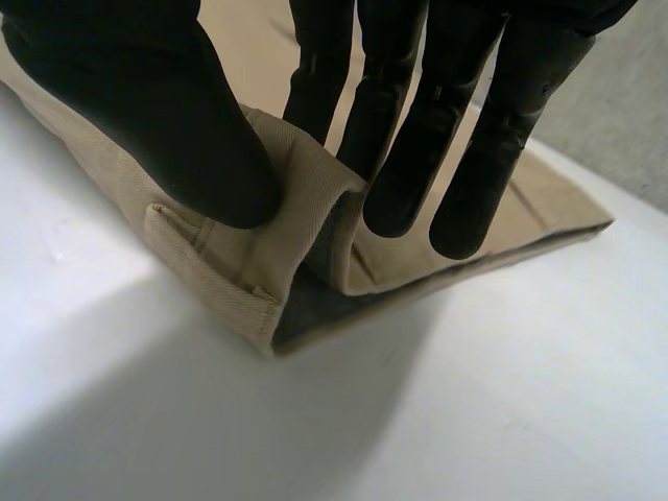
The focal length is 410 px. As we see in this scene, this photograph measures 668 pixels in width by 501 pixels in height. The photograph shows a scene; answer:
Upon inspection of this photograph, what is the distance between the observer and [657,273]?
30.8 cm

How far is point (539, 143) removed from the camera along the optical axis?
1.930ft

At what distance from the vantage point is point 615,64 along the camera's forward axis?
52.2 centimetres

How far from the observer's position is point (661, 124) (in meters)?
0.520

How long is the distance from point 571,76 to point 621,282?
397mm

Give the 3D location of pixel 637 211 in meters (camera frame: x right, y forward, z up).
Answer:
(0.379, 0.503, 0.044)

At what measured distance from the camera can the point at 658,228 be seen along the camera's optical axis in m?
0.470

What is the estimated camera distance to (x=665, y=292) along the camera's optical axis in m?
0.281

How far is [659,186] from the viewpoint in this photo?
0.543m

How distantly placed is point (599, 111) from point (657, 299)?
15.16 inches

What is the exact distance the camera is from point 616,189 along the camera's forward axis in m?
0.552

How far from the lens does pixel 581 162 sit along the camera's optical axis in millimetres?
578

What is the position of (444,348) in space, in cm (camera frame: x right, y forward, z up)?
(4.5, 16.4, -4.0)

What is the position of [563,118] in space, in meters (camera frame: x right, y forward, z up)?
(0.327, 0.572, 0.181)
